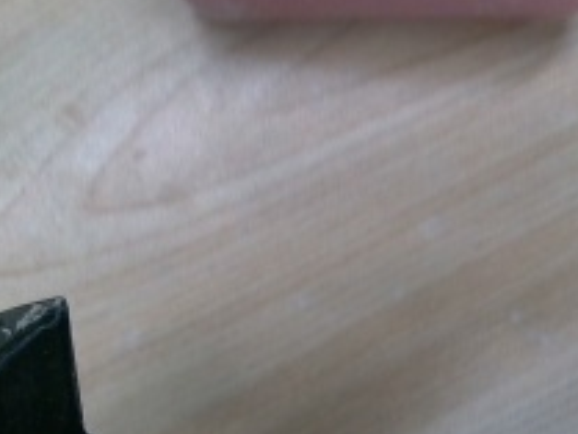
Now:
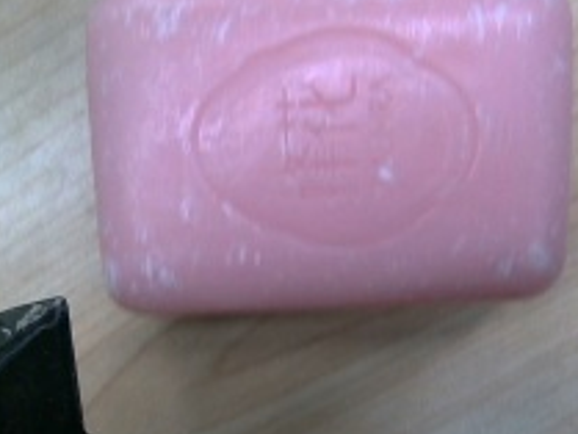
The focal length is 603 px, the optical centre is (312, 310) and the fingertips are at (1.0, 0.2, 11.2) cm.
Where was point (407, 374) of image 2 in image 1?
[464, 120]
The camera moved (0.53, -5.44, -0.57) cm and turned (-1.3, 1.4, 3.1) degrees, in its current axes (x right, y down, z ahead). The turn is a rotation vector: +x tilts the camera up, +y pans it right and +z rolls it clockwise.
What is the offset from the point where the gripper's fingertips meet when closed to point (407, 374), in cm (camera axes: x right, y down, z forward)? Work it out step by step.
Same point in image 1: (464, 120)
Lens distortion: small
Corrected for the turn = (464, 120) rotated by (1.3, -1.4, -3.1) degrees = (439, 98)
Disparity in y = 98 - 374 = -276 px
Pixels from centre = 98 - 310 = -212 px
Depth = (focal length * move down - pixels from centre * move ahead) / disparity = (603 * (-5.44) - (-212) * (-0.57)) / (-276) = (-3280.32 - 120.84) / (-276) = -3401.16 / (-276) = 12.3 cm
Right of the camera = (x - centre x) * depth / focal length = (407 - 312) * 12.3 / 603 = 1.9 cm
Down from the camera = (y - centre y) * depth / focal length = (374 - 310) * 12.3 / 603 = 1.3 cm
From the fingertips = (right, down, depth) - fingertips = (1.9, 1.3, 12.3) - (1.0, 0.2, 11.2) = (0.9, 1.1, 1.1) cm
Between the fingers? maybe
